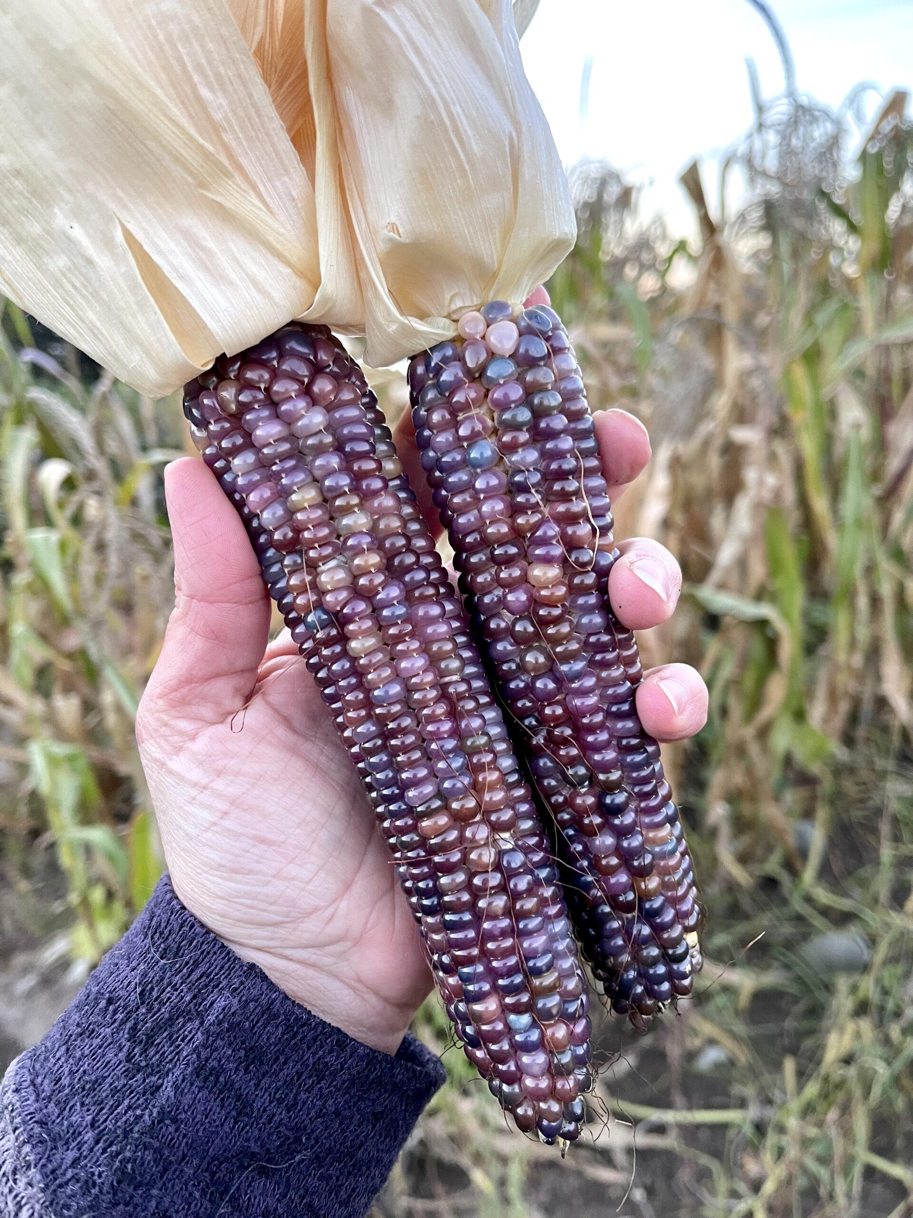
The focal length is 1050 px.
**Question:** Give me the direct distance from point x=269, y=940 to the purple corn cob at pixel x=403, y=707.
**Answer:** 0.082 m

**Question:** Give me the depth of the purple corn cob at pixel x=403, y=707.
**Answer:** 0.227 m

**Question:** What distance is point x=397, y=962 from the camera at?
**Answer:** 0.274 m

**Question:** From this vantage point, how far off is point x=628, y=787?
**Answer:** 0.242 m

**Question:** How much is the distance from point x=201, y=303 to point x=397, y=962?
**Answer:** 0.170 m

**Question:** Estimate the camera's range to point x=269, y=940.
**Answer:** 0.265 m

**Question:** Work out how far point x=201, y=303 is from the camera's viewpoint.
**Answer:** 0.218 m

